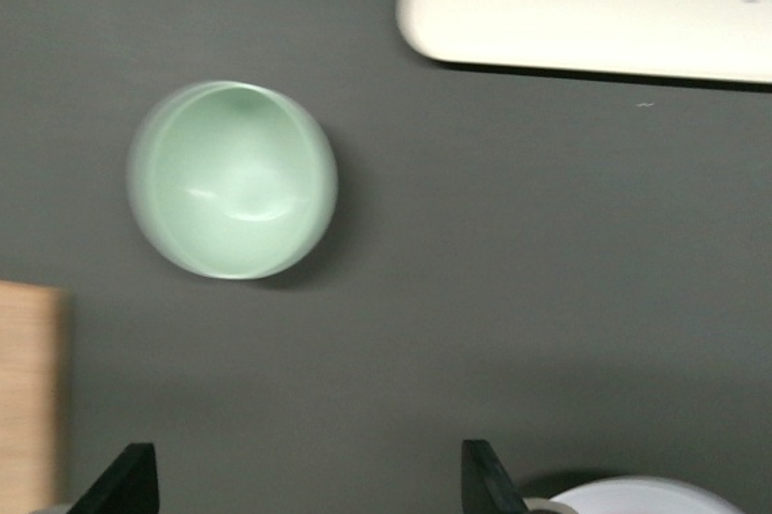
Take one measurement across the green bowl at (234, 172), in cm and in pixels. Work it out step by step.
Actual span ~ 13.5 cm
Opposite edges: (223, 276), (242, 84)
Apparent span = sqrt((242 - 223)**2 + (276 - 84)**2) = 193 px
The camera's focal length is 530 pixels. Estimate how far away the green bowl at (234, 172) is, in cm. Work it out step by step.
Depth = focal length * actual span / apparent span = 530 * 13.5 / 193 = 37.1 cm
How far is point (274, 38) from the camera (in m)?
0.40
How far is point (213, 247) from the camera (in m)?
0.40
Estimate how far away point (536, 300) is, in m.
0.40
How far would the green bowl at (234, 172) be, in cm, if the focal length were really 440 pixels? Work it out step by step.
Depth = focal length * actual span / apparent span = 440 * 13.5 / 193 = 30.8 cm
